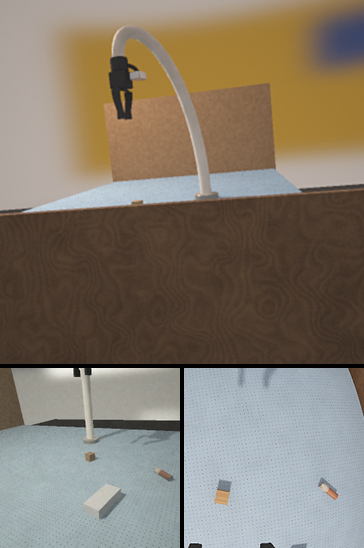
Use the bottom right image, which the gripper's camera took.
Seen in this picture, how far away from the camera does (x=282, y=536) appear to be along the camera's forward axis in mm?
442

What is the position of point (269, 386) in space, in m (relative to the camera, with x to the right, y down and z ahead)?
(-0.002, -0.188, 0.465)

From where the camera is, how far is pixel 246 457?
430mm

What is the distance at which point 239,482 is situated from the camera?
0.42 m

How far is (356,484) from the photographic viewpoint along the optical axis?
1.711 feet

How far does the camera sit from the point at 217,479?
1.332 feet

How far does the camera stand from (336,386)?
20.95 inches

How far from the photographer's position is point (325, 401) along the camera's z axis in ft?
1.68

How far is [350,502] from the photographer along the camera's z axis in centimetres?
51.1

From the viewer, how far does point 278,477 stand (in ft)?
1.47
